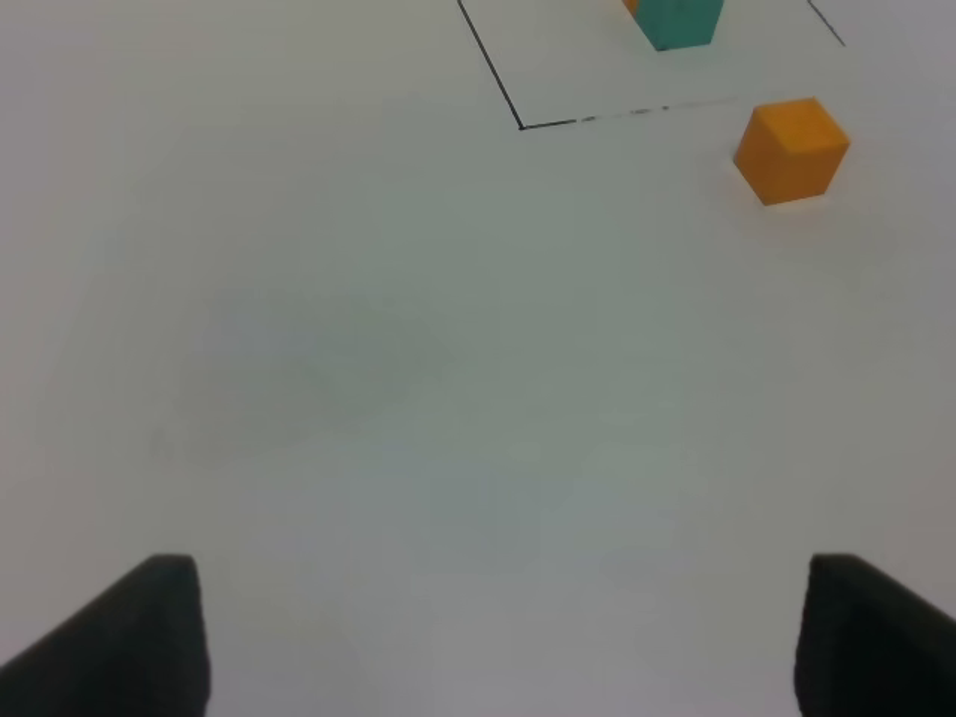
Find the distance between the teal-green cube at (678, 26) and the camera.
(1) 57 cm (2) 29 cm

(1)

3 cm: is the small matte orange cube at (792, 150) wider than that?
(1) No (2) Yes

(2)

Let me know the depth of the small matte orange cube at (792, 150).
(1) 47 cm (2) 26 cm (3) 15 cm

(1)

